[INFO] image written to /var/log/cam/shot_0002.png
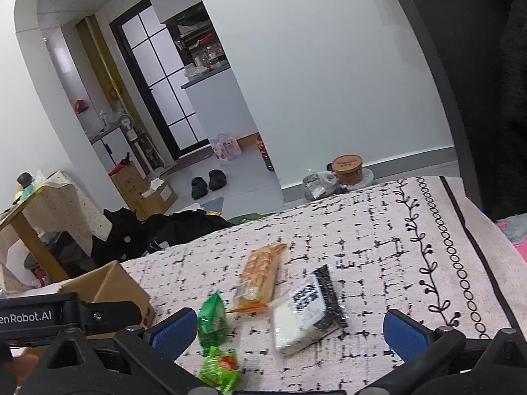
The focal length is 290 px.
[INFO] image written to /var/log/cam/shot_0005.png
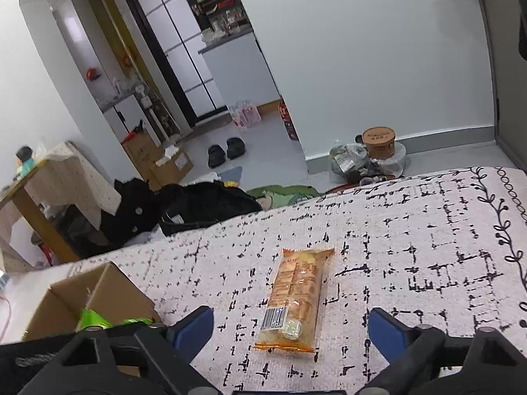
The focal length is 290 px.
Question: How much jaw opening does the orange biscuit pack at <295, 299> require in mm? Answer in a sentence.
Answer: I'd say 40 mm.

